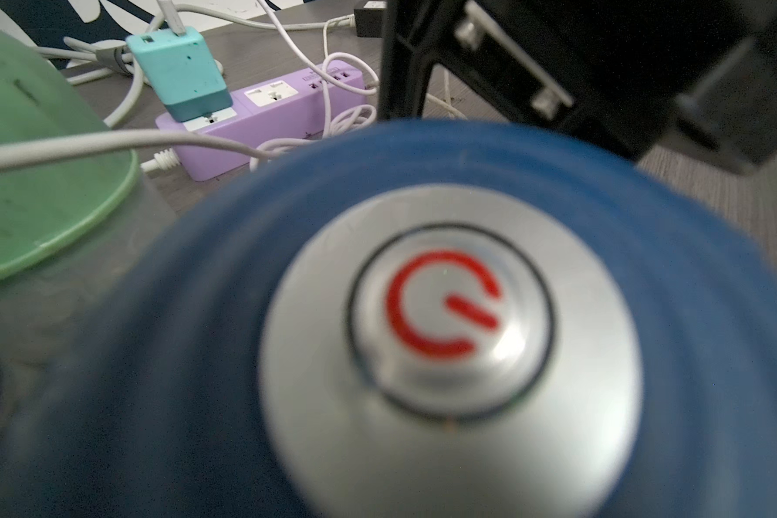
On which side of the gripper's jaws does the purple power strip appear in the photo, left or right?
Left.
To line up with the teal adapter, should the gripper sidestep left or right?
Left.
